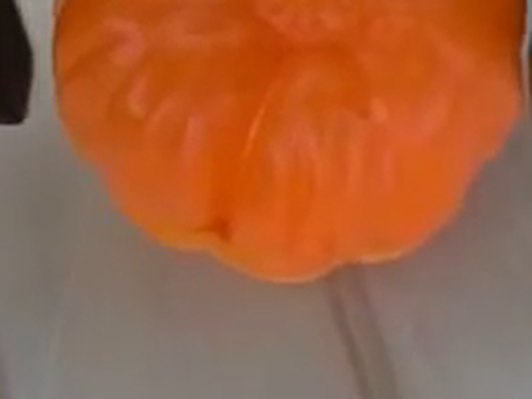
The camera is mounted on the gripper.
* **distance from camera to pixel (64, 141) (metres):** 0.119
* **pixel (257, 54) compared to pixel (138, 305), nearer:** pixel (257, 54)
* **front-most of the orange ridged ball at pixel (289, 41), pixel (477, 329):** orange ridged ball at pixel (289, 41)
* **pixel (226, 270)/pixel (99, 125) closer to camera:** pixel (99, 125)
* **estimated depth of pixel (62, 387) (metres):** 0.108
